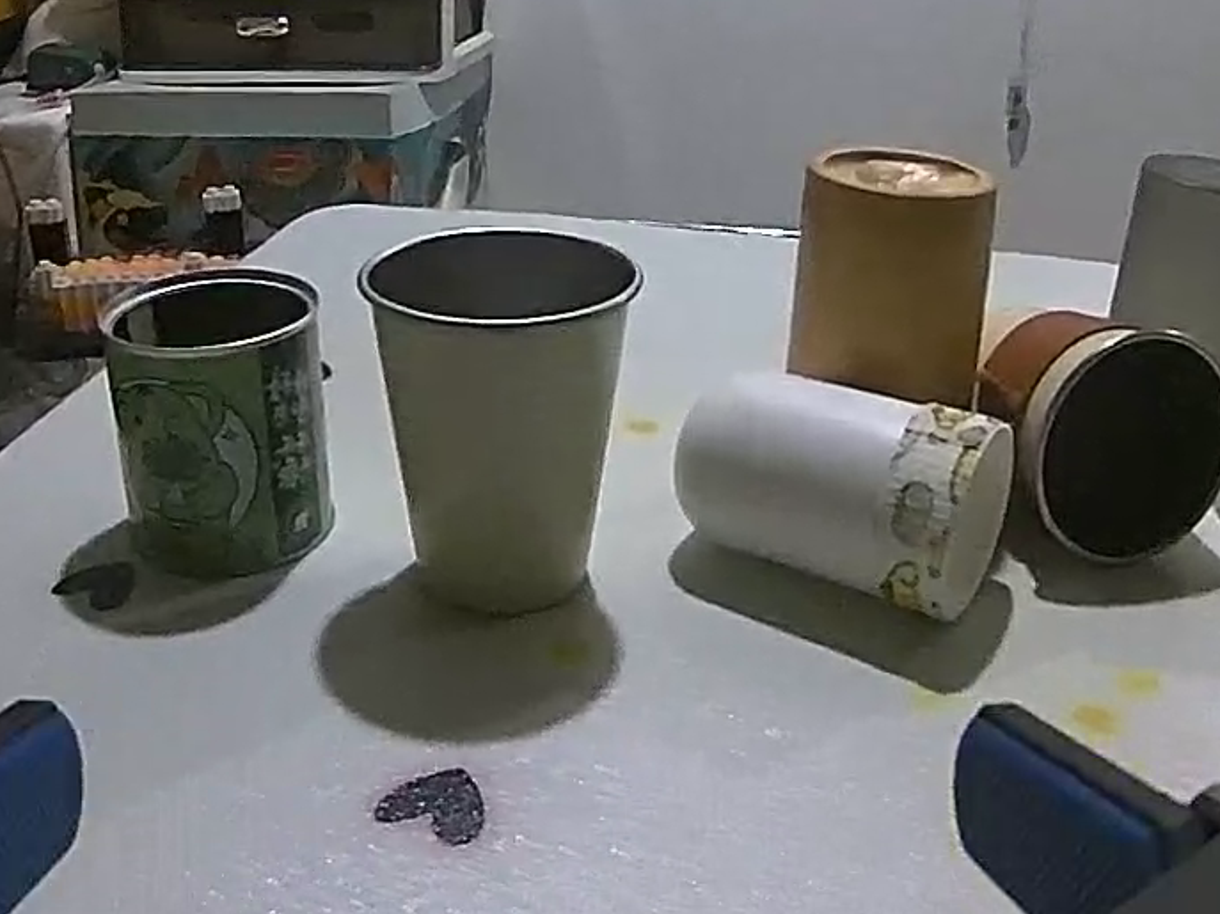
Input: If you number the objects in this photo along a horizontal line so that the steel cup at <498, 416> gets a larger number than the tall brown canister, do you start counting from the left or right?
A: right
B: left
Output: A
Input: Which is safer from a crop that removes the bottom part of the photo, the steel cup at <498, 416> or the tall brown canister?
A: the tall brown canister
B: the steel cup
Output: A
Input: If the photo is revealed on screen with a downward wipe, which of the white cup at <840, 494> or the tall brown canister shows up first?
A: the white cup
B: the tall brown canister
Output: B
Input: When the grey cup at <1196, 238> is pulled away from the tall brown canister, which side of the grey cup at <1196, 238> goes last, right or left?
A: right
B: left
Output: B
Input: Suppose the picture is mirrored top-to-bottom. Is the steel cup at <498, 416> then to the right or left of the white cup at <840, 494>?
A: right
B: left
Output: B
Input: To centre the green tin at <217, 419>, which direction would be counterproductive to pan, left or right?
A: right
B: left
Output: A
